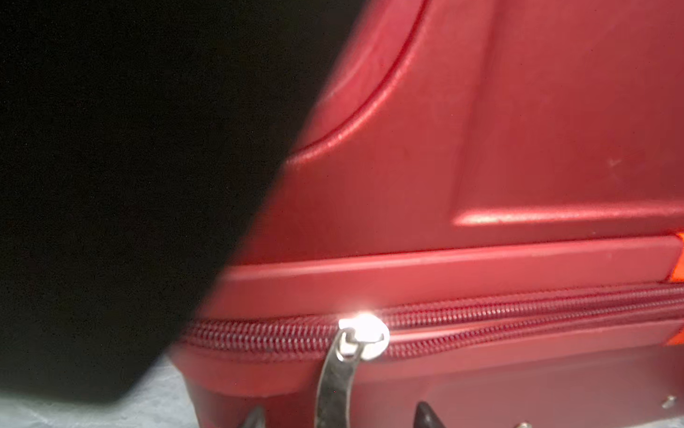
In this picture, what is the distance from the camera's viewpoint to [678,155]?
91 mm

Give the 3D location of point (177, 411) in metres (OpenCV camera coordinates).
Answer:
(-0.101, 0.114, 0.186)

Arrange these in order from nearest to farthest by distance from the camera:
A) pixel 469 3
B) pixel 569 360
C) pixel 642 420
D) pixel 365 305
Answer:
pixel 469 3
pixel 365 305
pixel 569 360
pixel 642 420

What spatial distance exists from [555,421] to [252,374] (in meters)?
0.175

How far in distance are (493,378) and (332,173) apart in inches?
4.23

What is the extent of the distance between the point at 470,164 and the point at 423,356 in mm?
57

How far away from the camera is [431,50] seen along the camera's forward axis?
7.0 centimetres

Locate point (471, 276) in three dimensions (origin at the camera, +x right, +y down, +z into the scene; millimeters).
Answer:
(38, 17, 90)

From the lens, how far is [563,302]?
101 millimetres

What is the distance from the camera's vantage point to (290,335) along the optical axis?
85mm

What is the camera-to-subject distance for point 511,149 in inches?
3.20

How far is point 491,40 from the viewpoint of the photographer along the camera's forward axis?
71 millimetres

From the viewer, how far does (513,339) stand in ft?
0.335

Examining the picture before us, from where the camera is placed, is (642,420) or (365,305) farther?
(642,420)

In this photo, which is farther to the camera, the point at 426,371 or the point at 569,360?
the point at 569,360

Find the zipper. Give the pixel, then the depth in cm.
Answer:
[543, 313], 10.0 cm

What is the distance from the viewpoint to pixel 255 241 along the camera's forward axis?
0.246 feet
